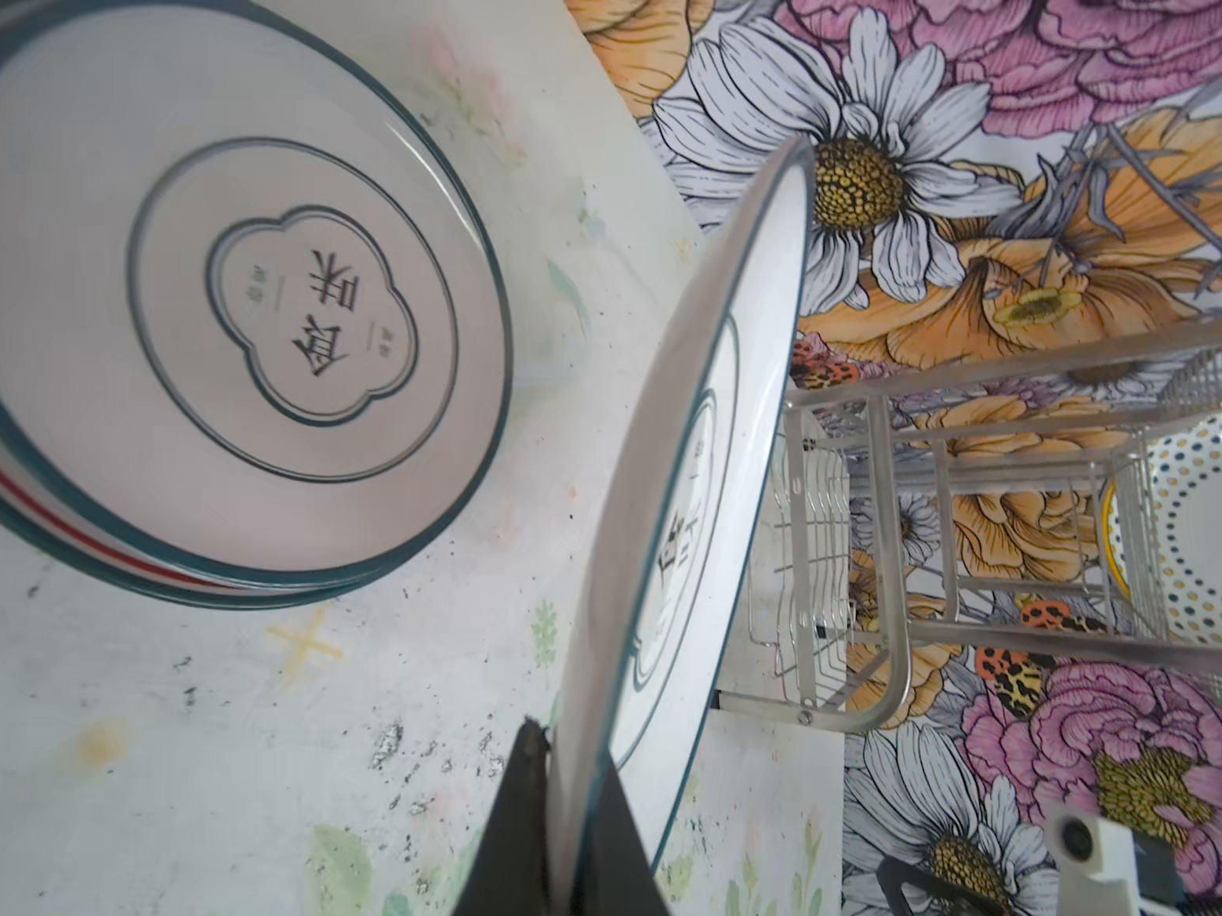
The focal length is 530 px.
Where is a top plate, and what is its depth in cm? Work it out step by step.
Pixel: (211, 276)
Opposite edges: (29, 468), (400, 108)
Apparent size = sqrt((400 - 29)^2 + (468 - 108)^2) = 517 px
Actual size: about 16.8 cm
Distance = focal length * actual size / apparent size = 530 * 16.8 / 517 = 17.2 cm
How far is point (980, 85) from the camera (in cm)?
37.8
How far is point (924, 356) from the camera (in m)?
0.64
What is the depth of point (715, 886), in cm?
43.5
